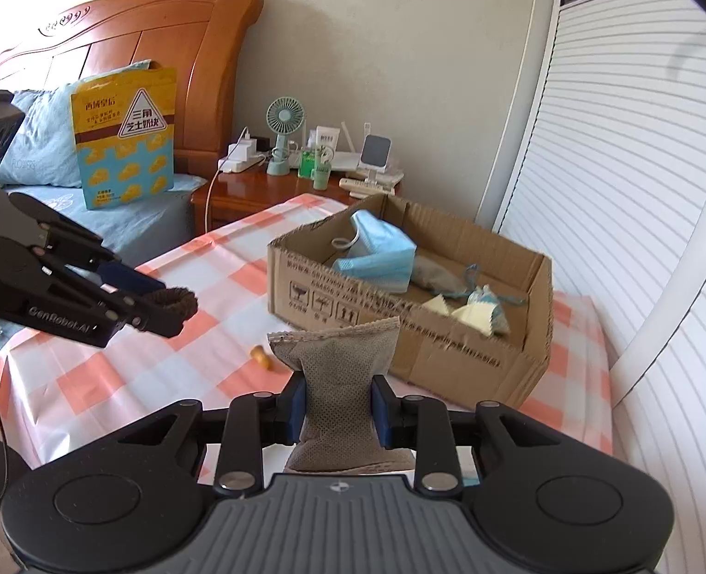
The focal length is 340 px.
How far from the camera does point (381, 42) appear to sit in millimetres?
825

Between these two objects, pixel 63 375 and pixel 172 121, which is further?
pixel 172 121

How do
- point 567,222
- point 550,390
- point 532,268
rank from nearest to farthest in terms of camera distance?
point 550,390 → point 532,268 → point 567,222

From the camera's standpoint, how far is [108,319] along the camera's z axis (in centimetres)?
13.3

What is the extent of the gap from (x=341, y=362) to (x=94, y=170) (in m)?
0.795

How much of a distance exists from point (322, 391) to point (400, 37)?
104.6cm

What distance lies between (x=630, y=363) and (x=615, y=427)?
84mm

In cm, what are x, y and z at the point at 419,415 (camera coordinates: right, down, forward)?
(1.8, 3.4, 8.6)

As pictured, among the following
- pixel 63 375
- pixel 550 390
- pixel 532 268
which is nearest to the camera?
pixel 63 375

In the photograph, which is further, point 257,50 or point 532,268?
point 257,50

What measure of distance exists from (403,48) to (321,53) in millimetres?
246

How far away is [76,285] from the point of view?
0.131 m

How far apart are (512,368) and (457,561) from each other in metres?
0.223

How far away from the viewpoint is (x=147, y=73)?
1.791 feet

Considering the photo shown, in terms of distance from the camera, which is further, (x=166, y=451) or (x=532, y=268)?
(x=532, y=268)

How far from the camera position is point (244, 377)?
271 mm

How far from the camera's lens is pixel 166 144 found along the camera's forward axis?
0.680 m

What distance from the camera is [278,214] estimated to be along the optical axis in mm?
529

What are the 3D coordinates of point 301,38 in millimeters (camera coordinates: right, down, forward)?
(-146, -756, 835)

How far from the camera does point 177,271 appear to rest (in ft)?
1.218

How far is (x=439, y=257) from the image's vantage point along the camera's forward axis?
18.99 inches

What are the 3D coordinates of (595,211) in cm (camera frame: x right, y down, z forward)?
(45.5, -14.6, 51.6)

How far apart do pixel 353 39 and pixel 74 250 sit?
98.7 centimetres
